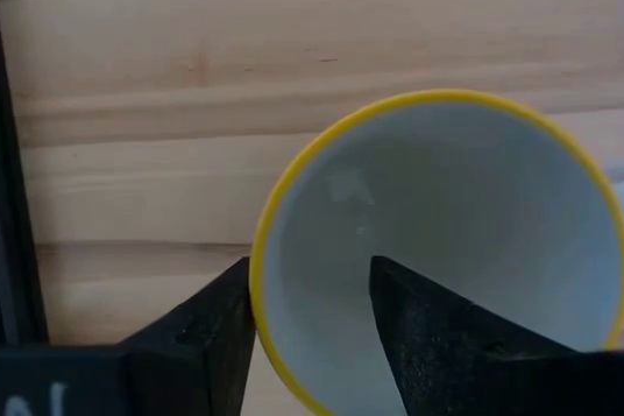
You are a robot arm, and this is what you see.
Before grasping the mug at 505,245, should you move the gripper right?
Yep
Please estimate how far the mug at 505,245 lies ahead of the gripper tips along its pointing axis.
About 1.9 centimeters
